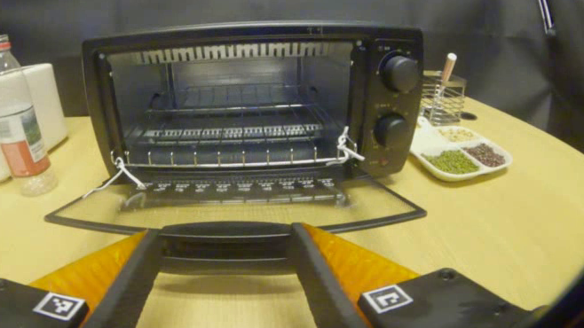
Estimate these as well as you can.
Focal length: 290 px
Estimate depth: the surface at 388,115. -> approx. 29.6 centimeters
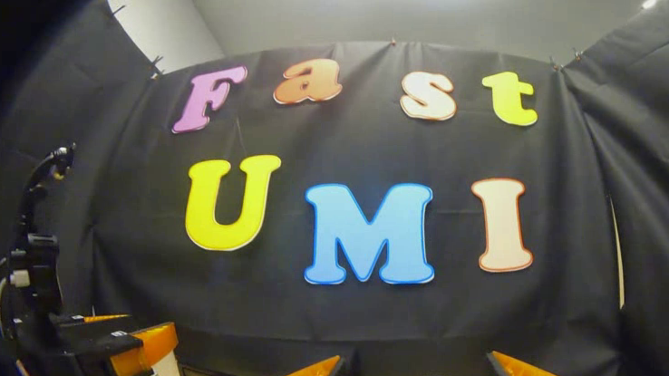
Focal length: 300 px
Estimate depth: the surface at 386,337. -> approx. 66.8 centimeters
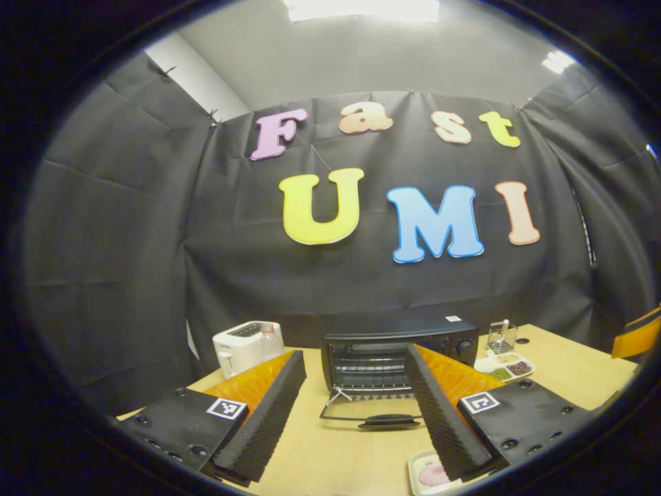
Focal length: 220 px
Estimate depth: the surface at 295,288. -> approx. 81.1 centimeters
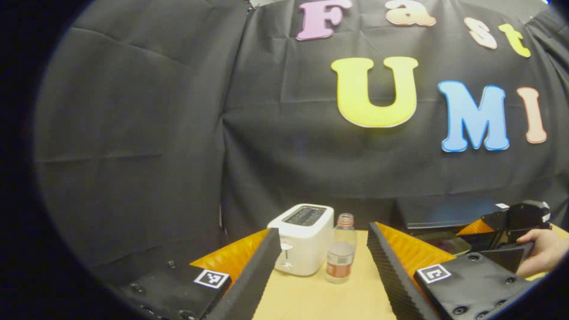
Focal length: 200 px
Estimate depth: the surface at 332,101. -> approx. 69.3 centimeters
